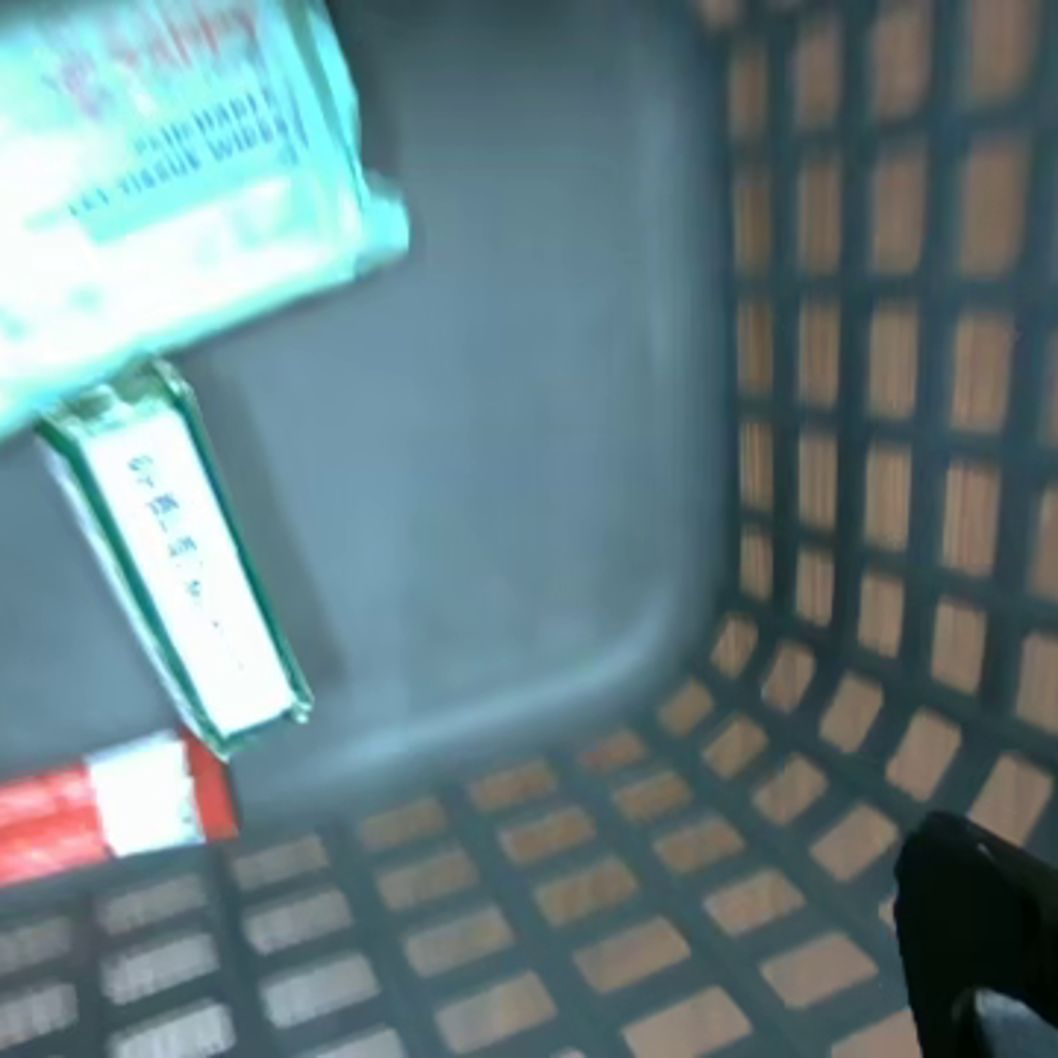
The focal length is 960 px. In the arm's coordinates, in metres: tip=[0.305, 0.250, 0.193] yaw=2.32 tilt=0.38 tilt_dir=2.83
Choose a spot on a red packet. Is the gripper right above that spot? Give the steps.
Red packet: at (130, 803)
Going straight down, the gripper lands at: (200, 496)
Offset right in the image ≈ -0.023 m
Offset up in the image ≈ -0.089 m
Image right, in the arm's axes = (cos(yaw), sin(yaw)) = (cos(2.32), sin(2.32)) = (-0.681, 0.732)
Image up, in the arm's axes = (-sin(yaw), cos(yaw)) = (-0.732, -0.681)
Move = offset right · image right + offset up · image up = -0.023 · (-0.681, 0.732) + (-0.089) · (-0.732, -0.681) = (0.081, 0.044) m
New position = tip + move = (0.305, 0.250) + (0.081, 0.044) = (0.386, 0.294) m
Distance to move = √(0.081² + 0.044²) = 0.092 m
Lined up (within 0.02 m)? 0.092 ≥ 0.02, so no
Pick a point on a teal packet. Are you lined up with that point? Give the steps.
Teal packet: at (130, 456)
Going straight down, the gripper lands at: (200, 496)
Offset right in the image ≈ -0.017 m
Offset up in the image ≈ 0.011 m
Image right, in the arm's axes = (cos(yaw), sin(yaw)) = (cos(2.32), sin(2.32)) = (-0.681, 0.732)
Image up, in the arm's axes = (-sin(yaw), cos(yaw)) = (-0.732, -0.681)
Move = offset right · image right + offset up · image up = -0.017 · (-0.681, 0.732) + 0.011 · (-0.732, -0.681) = (0.004, -0.020) m
New position = tip + move = (0.305, 0.250) + (0.004, -0.020) = (0.309, 0.230) m
Distance to move = √(0.004² + (-0.020)²) = 0.02040 m
Lined up (within 0.02 m)? 0.02040 ≥ 0.02, so no
